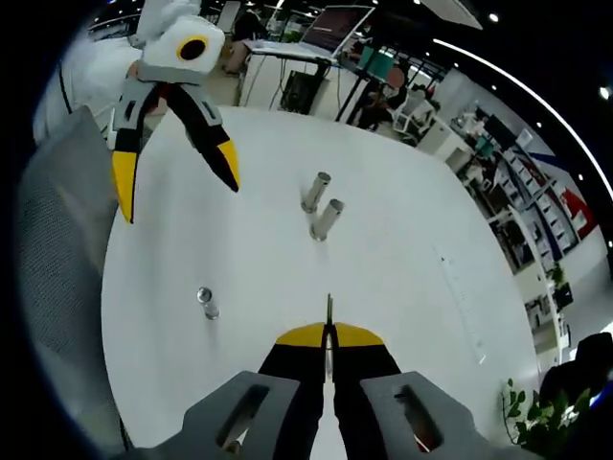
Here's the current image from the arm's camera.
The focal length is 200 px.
Question: Checking: how far is pixel (304, 197) from my camera right now? In centimetres, please. Leave out the unit.
Answer: 32.1

Question: Pixel (243, 141) — depth? In centimetres, please. Leave out the unit.
Answer: 35.1

Question: So how far is pixel (304, 197) from pixel (222, 229)? In centimetres, please. Leave out the unit.
Answer: 13.9

Question: Find the depth of pixel (175, 234). In centimetres, please. Leave out the unit.
Answer: 20.7

Question: How much distance separates the camera from pixel (222, 229)? In centimetres, please. Leave out the unit.
Answer: 23.8

Question: What's the camera depth reading for pixel (338, 314)? In centimetres, please. Leave out the unit.
Answer: 23.2

Question: What depth does the camera see pixel (266, 242) at? In centimetres, please. Leave out the unit.
Answer: 25.2

